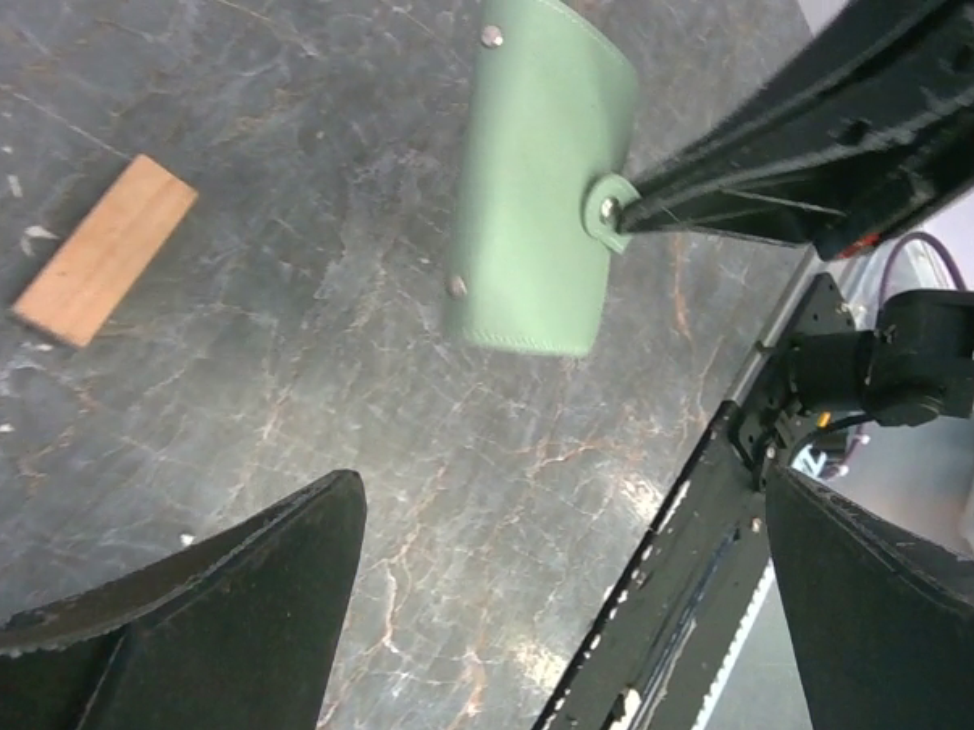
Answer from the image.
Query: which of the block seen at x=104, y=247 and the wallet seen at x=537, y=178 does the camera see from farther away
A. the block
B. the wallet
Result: A. the block
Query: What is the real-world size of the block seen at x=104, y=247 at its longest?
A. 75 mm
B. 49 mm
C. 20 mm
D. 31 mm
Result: A. 75 mm
